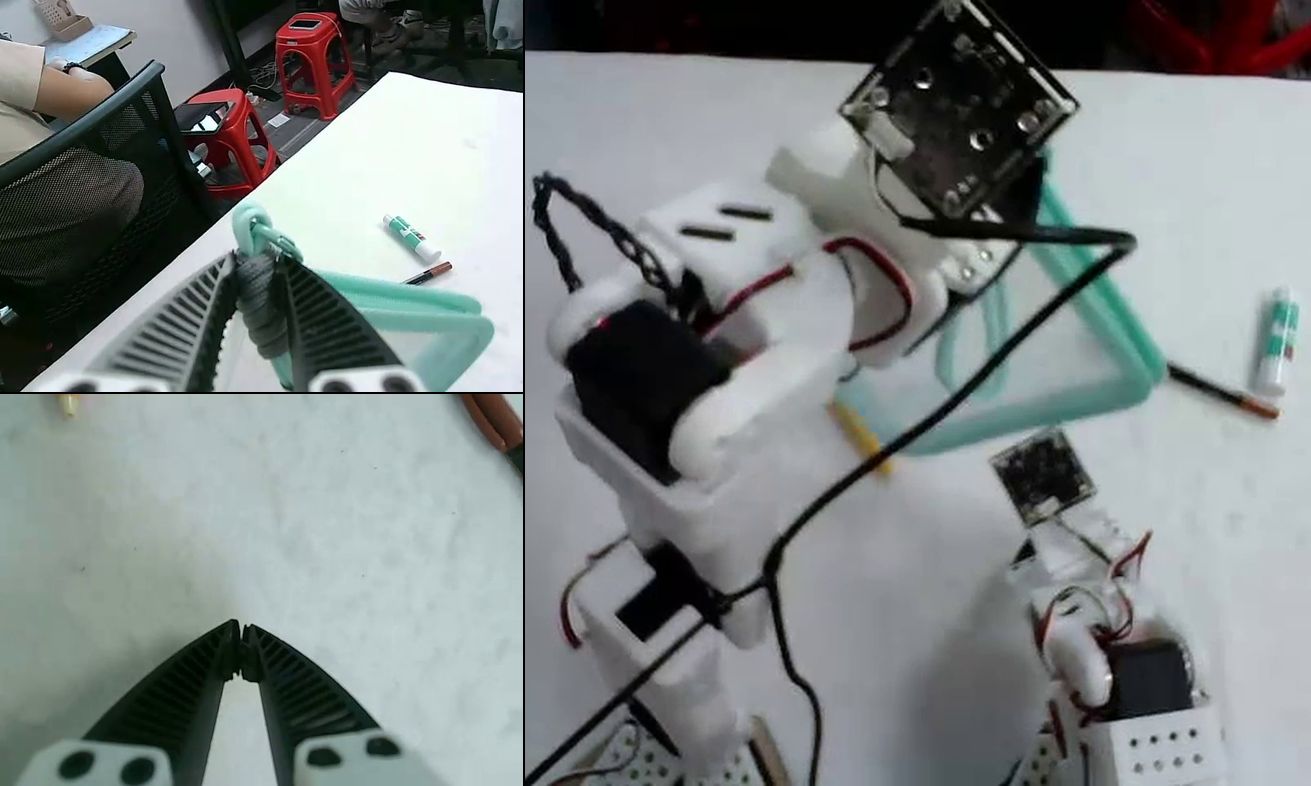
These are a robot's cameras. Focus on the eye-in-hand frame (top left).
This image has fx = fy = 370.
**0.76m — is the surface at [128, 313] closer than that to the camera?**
yes

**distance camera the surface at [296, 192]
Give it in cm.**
Its depth is about 60.1cm.

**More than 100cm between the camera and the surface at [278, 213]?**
no

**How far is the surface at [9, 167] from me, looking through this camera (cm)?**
It's 55.5cm away.

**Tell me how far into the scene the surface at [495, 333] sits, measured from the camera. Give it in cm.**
Around 36.5cm.

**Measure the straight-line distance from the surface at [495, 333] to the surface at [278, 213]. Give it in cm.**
About 31.9cm, straight-line.

